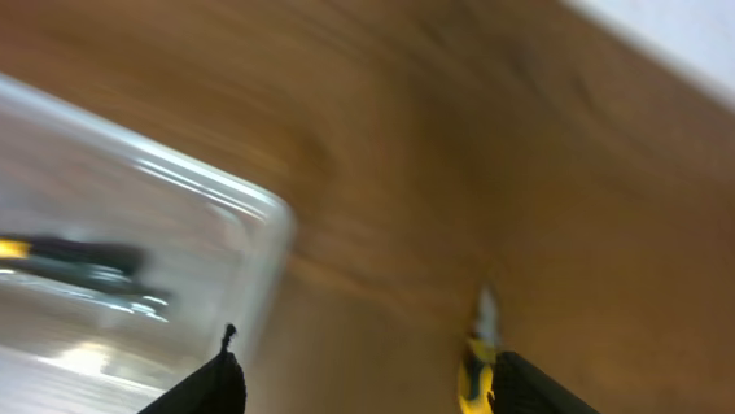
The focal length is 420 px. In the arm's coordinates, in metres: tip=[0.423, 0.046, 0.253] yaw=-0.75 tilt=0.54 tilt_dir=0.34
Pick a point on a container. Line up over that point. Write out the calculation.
Container: pixel (68, 356)
Spot straight below the gripper: (282, 285)
Offset right in the picture: about -0.157 m
Offset up in the picture: about -0.051 m
Picture right, in the arm's axes = (cos(yaw), sin(yaw)) = (cos(-0.75), sin(-0.75)) = (0.732, -0.682)
Picture up, in the arm's axes = (-sin(yaw), cos(yaw)) = (0.682, 0.732)
Move = offset right * picture right + offset up * picture up = -0.157 * (0.732, -0.682) + (-0.051) * (0.682, 0.732) = (-0.150, 0.070) m
New position = tip + move = (0.423, 0.046) + (-0.150, 0.070) = (0.273, 0.116) m
Distance to move = sqrt((-0.150)^2 + 0.070^2) = 0.166 m
Lined up before the move (within 0.02 m)? 0.166 >= 0.02, so no
